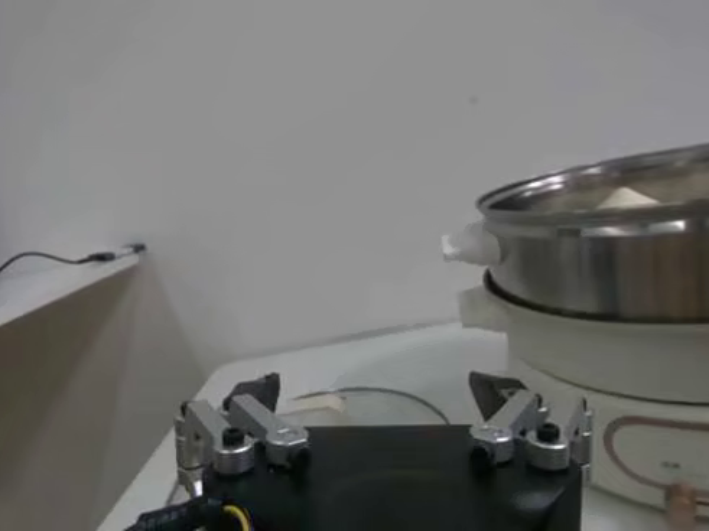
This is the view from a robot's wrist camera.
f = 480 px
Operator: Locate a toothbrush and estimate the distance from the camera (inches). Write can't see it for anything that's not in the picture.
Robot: can't see it
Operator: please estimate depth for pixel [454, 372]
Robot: 23.4 inches or so.
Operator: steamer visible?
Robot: Yes.
